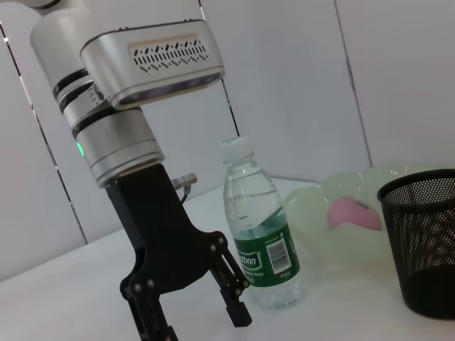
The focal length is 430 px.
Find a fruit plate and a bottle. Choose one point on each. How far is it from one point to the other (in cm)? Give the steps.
Fruit plate: at (350, 243), depth: about 46.7 cm
Bottle: at (253, 206), depth: about 42.9 cm
Difference across the image: about 11.4 cm
Depth difference = 46.7 - 42.9 = 3.8 cm
Distance = sqrt(difference across the image^2 + depth difference^2) = sqrt(11.4^2 + 3.8^2) = 12.0 cm
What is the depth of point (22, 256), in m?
0.863
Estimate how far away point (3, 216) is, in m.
0.843
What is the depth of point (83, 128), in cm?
33.2
